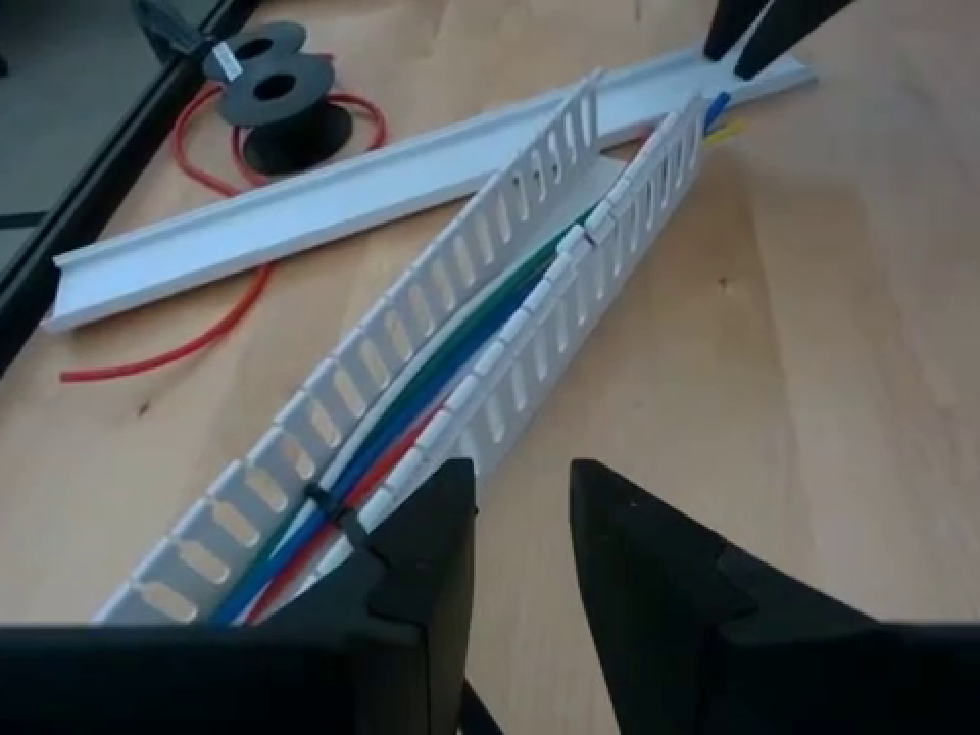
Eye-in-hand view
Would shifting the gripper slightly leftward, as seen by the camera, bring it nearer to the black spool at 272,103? yes
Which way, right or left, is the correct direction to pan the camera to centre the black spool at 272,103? left
